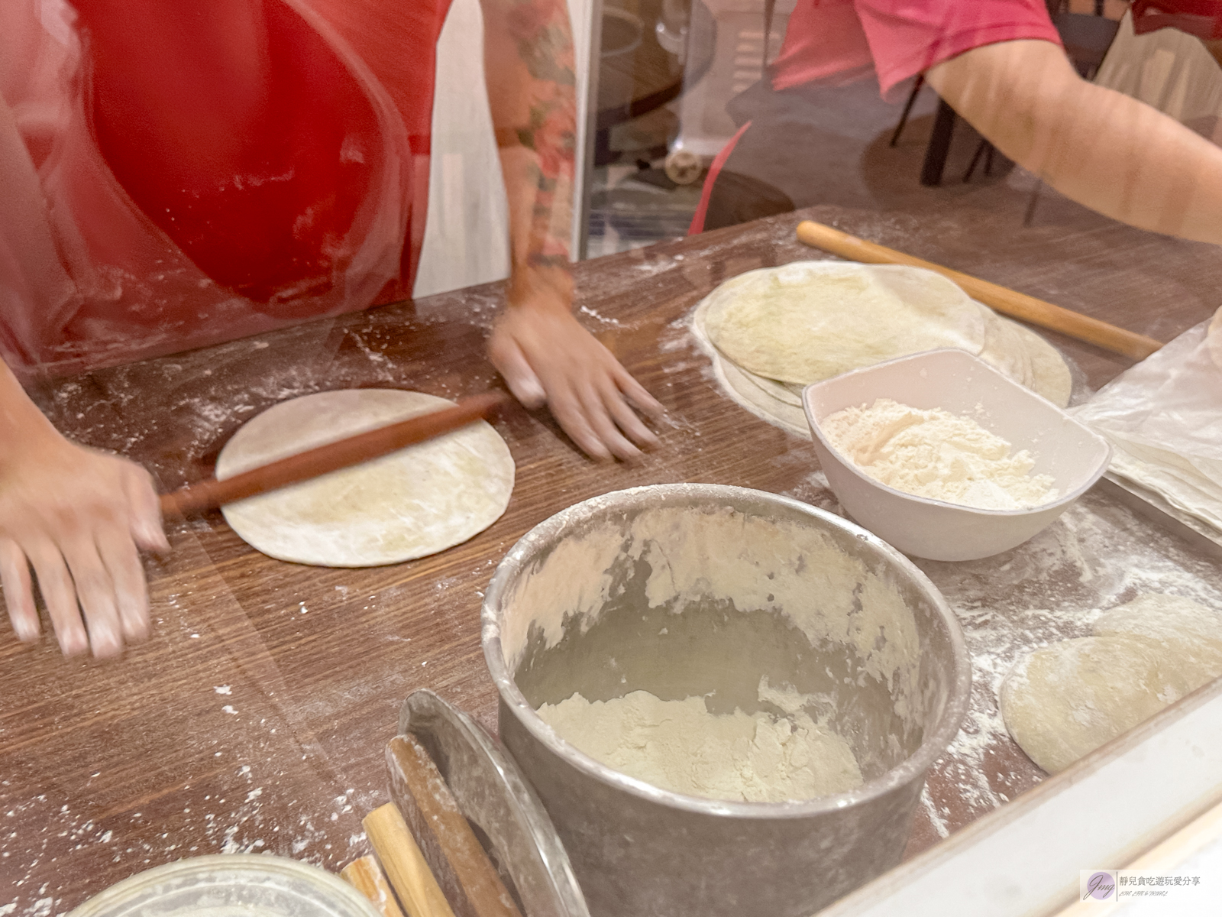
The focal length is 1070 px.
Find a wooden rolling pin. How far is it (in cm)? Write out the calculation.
Location: (987, 293)
Edge pixels: (798, 225), (1155, 350)
Size in the image = √((1155 − 798)² + (350 − 225)²) = 378 px
True size ≈ 33.9 cm
Depth = focal length × true size ÷ size in the image = 1070 × 33.9 ÷ 378 = 96.0 cm
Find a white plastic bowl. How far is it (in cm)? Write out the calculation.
Location: (997, 416)
Edge pixels: (812, 431), (1100, 474)
Size in the image = √((1100 − 812)² + (474 − 431)²) = 291 px
True size ≈ 19.6 cm
Depth = focal length × true size ÷ size in the image = 1070 × 19.6 ÷ 291 = 72.1 cm
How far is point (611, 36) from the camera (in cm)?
88.8
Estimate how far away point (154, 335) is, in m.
0.833
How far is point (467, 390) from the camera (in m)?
0.852
